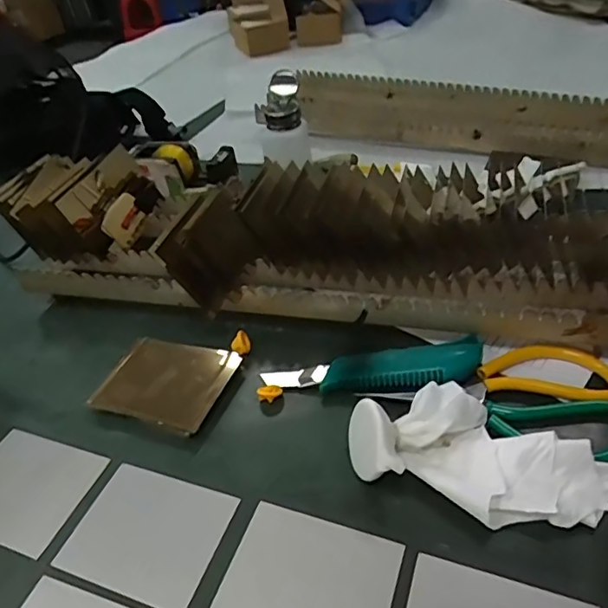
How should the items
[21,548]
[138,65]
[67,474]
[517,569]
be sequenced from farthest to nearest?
[138,65]
[67,474]
[21,548]
[517,569]

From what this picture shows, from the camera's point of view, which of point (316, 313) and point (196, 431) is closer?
point (196, 431)

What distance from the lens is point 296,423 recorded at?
1.374 feet

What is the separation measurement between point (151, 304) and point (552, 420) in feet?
1.177

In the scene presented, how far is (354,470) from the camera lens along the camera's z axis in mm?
376

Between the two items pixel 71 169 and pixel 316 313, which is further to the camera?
pixel 71 169

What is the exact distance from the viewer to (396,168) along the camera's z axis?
26.60 inches

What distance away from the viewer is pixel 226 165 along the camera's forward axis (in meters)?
0.649

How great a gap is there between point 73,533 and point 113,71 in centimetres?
116.5

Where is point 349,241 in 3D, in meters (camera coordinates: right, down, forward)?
(0.038, -0.053, 0.454)

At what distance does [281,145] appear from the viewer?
58.7 centimetres

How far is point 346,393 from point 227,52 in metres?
0.996

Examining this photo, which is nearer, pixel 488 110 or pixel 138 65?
pixel 488 110

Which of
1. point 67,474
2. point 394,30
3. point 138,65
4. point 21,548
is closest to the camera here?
point 21,548

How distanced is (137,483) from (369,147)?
52.8 centimetres

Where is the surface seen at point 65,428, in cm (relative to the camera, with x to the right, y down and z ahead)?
(-19.2, 10.0, 43.6)

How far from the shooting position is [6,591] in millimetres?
341

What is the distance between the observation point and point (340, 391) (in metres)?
0.429

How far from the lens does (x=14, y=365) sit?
19.49 inches

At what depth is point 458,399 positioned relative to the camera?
38.6cm

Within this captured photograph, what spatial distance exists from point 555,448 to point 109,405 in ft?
1.087

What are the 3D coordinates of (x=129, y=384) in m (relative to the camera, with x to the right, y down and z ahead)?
(-0.143, 0.066, 0.446)

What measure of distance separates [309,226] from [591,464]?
0.863 feet
